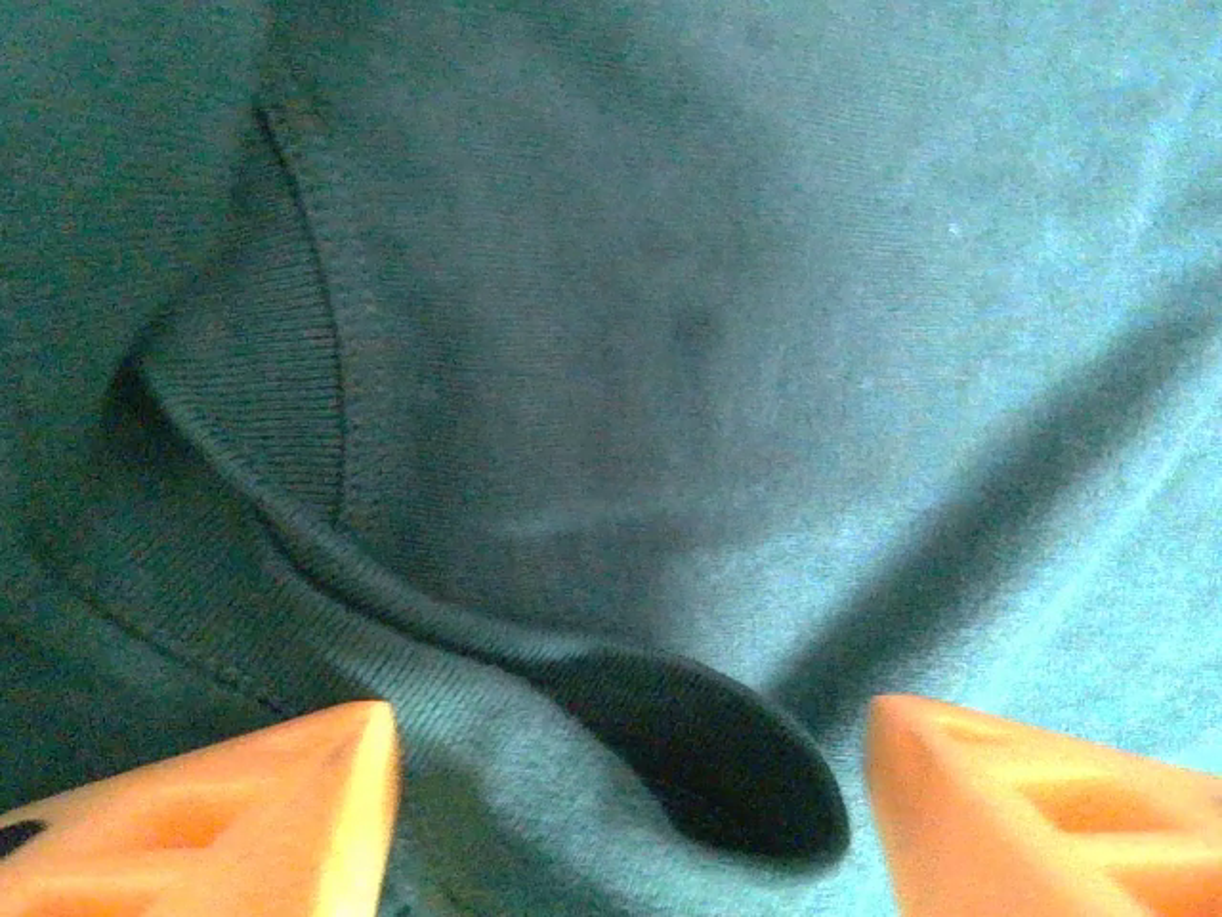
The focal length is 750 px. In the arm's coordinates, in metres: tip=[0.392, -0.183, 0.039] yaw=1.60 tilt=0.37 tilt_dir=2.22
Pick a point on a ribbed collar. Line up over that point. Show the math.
Ribbed collar: pixel (287, 478)
Going straight down, the gripper lands at: (624, 718)
Error right in the picture ≈ -0.039 m
Error up in the picture ≈ 0.031 m
Picture right, in the arm's axes = (cos(yaw), sin(yaw)) = (cos(1.60), sin(1.60)) = (-0.029, 1.000)
Picture up, in the arm's axes = (-sin(yaw), cos(yaw)) = (-1.000, -0.029)
Move = error right × picture right + error up × picture up = -0.039 × (-0.029, 1.000) + 0.031 × (-1.000, -0.029) = (-0.030, -0.040) m
Goal = tip + move = (0.392, -0.183) + (-0.030, -0.040) = (0.362, -0.223) m
Length of the move = √((-0.030)² + (-0.040)²) = 0.050 m
Lined up to begin with (within 0.02 m)? 0.050 ≥ 0.02, so no
